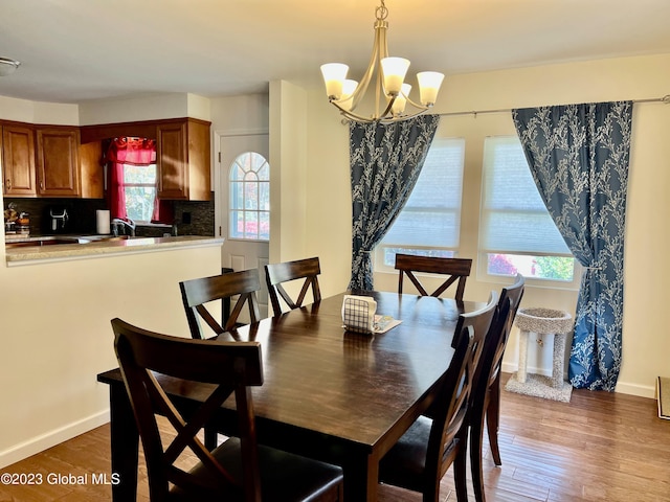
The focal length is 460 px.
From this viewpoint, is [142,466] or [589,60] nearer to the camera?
[142,466]

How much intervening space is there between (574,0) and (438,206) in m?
1.87

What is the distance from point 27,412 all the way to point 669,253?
4.16 m

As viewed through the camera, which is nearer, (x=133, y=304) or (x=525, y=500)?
(x=525, y=500)

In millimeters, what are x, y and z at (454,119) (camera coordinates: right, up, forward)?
(1000, 1096, 3848)

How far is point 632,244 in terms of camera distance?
3.36 metres

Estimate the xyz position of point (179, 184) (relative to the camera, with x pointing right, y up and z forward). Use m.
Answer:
(-1.61, 0.69, 4.78)

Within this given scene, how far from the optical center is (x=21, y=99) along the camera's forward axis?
507 centimetres

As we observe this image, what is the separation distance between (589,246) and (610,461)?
1538 millimetres

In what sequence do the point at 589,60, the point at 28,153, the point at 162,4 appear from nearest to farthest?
the point at 162,4, the point at 589,60, the point at 28,153

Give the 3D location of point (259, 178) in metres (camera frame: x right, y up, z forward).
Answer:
(-0.79, 0.75, 4.78)

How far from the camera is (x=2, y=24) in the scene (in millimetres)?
2865

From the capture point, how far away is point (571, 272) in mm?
3584

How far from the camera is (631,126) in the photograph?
3.26 m

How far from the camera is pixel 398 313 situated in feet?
8.07

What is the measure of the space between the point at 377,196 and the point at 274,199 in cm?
95

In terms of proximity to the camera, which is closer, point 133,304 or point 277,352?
point 277,352

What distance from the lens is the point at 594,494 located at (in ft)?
7.22

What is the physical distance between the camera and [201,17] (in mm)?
2725

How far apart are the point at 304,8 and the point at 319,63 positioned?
3.30 ft

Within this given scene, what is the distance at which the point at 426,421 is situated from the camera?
1.84 metres

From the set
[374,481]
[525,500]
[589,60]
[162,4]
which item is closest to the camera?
[374,481]

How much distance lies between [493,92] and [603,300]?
181 centimetres
